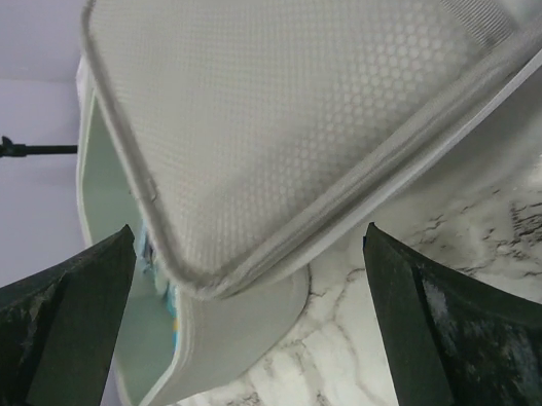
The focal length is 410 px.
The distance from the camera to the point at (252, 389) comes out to 0.33 m.
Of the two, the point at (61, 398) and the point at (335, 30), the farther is the point at (335, 30).
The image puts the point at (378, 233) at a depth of 0.14 m.
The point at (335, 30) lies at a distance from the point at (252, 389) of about 0.28 m.
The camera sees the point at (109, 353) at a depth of 0.13 m.
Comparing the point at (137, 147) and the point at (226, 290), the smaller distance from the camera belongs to the point at (226, 290).
